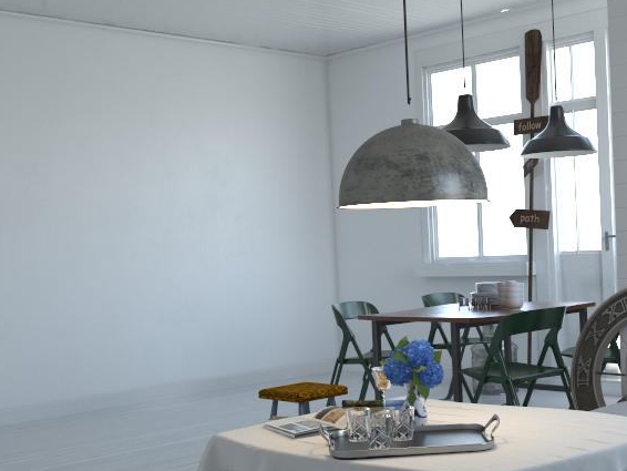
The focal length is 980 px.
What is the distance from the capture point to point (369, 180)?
360 cm

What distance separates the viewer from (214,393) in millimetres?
10102

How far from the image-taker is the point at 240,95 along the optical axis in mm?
10774

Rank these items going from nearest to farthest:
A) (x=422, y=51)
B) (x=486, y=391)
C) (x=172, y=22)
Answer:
(x=486, y=391) → (x=172, y=22) → (x=422, y=51)

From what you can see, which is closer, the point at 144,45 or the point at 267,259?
the point at 144,45

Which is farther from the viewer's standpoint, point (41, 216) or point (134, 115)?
point (134, 115)

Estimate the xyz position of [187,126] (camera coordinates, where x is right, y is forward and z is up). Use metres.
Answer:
(-1.28, 10.31, 1.11)

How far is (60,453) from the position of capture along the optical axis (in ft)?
24.3

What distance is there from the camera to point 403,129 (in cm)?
369

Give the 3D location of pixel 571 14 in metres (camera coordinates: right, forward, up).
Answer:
(2.39, 9.03, 2.04)

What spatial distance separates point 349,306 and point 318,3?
291 centimetres

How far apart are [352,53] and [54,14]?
11.2ft

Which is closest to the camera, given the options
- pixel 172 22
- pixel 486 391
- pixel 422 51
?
pixel 486 391

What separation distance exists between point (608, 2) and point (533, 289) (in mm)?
3887

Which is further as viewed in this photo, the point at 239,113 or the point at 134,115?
the point at 239,113

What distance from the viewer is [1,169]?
9.01 m

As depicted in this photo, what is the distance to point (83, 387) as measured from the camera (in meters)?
9.42

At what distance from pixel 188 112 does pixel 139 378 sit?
2760 millimetres

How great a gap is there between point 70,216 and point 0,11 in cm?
190

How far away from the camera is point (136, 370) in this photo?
9790 mm

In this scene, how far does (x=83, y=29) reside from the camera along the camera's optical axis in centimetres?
959

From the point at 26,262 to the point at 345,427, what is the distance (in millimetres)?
5947

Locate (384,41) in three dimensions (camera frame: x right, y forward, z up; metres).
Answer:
(0.79, 10.82, 2.12)
